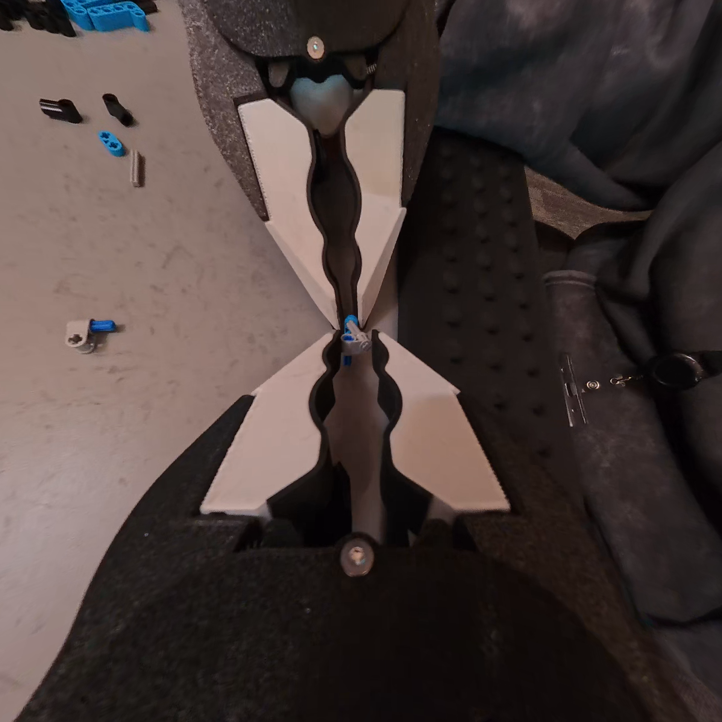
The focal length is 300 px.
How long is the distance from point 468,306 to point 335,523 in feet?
0.438

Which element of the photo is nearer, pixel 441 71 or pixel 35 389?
pixel 35 389

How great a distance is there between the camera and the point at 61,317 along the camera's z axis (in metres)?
0.140

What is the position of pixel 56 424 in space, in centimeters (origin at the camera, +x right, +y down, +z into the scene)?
(-12.7, 2.6, 12.6)

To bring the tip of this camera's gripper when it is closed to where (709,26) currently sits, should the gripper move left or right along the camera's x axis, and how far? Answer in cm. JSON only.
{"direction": "right", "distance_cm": 24.4}

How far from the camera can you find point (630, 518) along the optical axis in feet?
0.836

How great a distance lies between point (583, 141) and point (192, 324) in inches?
13.19

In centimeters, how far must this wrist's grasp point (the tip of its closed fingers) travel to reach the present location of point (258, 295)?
6.2

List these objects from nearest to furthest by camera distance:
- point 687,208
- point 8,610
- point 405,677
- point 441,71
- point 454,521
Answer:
point 405,677
point 454,521
point 8,610
point 441,71
point 687,208

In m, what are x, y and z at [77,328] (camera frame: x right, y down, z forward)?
(-0.125, -0.014, 0.133)

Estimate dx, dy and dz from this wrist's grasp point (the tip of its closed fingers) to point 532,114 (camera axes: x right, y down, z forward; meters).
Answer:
(0.116, -0.153, 0.053)

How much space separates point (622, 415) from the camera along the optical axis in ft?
0.907

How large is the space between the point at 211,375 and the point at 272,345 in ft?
0.106

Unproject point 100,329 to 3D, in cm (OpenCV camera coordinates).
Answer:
(-11.9, -1.4, 13.8)

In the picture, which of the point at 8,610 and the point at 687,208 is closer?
the point at 8,610

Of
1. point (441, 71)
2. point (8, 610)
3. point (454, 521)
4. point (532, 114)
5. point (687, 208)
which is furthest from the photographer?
point (687, 208)

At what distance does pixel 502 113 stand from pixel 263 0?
0.172 meters

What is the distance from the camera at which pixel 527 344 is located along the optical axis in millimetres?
175

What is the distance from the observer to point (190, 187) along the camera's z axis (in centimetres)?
17.9

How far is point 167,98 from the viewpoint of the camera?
19.6 centimetres

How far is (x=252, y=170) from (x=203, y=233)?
6.5 centimetres

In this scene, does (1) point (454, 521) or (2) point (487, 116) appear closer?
(1) point (454, 521)

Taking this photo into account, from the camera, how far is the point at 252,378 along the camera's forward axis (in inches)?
5.99

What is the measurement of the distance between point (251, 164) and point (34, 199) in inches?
4.95

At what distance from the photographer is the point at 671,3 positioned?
0.701 feet

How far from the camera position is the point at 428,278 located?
6.93 inches

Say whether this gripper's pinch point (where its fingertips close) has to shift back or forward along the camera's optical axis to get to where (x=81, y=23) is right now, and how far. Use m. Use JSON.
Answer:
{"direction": "forward", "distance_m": 0.042}
